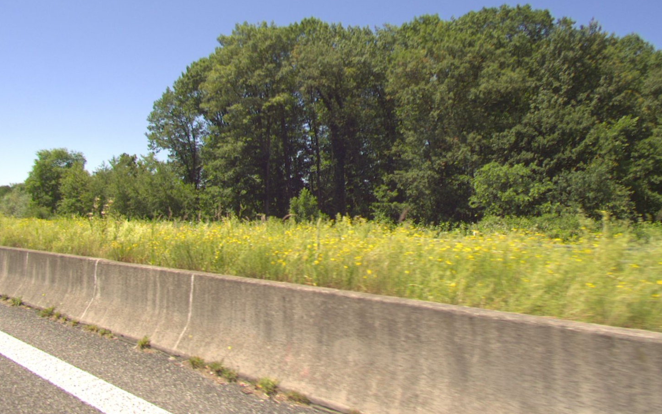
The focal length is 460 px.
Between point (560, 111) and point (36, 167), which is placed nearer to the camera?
point (560, 111)

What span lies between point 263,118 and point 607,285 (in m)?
53.0

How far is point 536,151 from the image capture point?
37.4m

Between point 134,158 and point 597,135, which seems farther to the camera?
point 134,158

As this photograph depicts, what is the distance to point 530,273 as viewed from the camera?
11.4 ft

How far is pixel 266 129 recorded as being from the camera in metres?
56.2

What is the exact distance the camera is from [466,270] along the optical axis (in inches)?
155

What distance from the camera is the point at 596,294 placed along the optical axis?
3215 mm

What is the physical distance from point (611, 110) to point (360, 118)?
23.7 m

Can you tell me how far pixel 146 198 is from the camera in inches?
2122

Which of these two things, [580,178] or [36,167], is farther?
[36,167]

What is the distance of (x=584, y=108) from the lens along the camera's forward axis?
39.1m

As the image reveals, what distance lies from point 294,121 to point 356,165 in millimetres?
9446

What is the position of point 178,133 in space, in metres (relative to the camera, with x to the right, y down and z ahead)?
(-26.59, -12.51, 78.37)

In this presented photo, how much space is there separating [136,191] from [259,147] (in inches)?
614

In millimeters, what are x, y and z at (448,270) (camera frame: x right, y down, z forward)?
(985, 518, 3929)

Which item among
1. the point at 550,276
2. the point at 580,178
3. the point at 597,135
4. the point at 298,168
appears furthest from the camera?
the point at 298,168

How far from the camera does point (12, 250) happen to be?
24.8 feet

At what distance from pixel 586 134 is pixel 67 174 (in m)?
61.3

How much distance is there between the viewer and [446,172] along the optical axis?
4769cm

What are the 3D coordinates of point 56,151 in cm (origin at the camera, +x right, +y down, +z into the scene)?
(-4442, -878, 7173)

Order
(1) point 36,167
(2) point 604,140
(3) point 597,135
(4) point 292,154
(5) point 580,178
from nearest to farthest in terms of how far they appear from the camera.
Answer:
(5) point 580,178, (3) point 597,135, (2) point 604,140, (4) point 292,154, (1) point 36,167

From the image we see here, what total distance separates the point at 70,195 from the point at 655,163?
66.6m
